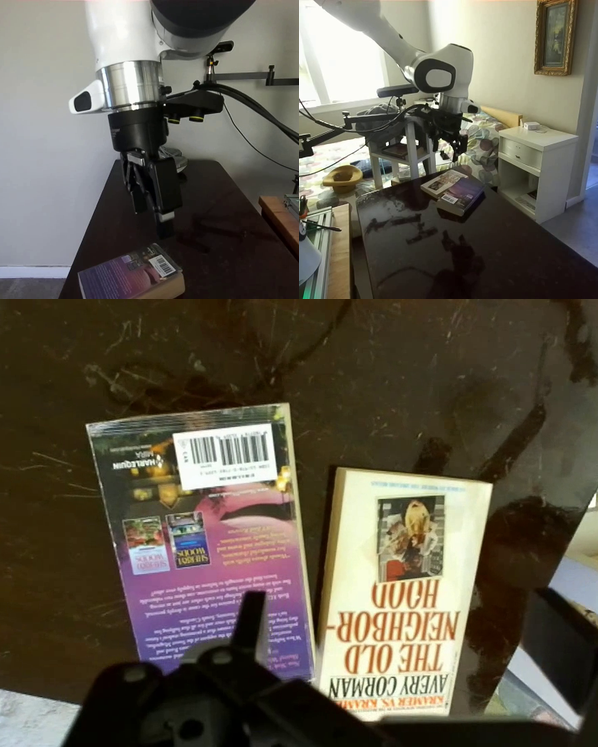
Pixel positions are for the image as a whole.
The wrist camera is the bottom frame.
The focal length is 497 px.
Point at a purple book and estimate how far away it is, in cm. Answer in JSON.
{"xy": [207, 570], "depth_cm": 29.4}
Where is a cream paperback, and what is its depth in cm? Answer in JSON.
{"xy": [391, 589], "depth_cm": 33.1}
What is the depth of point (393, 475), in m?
0.311
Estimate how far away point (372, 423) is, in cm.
31.5
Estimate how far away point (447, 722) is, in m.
0.096
